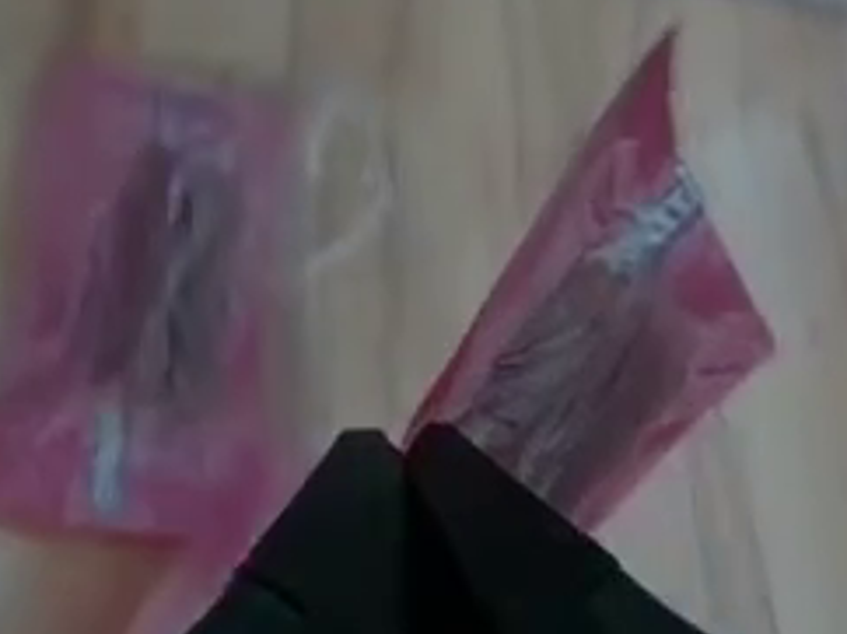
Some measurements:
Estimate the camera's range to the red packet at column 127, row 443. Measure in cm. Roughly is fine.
I'd estimate 26 centimetres.
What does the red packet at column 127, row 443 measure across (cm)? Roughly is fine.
Approximately 6 centimetres.
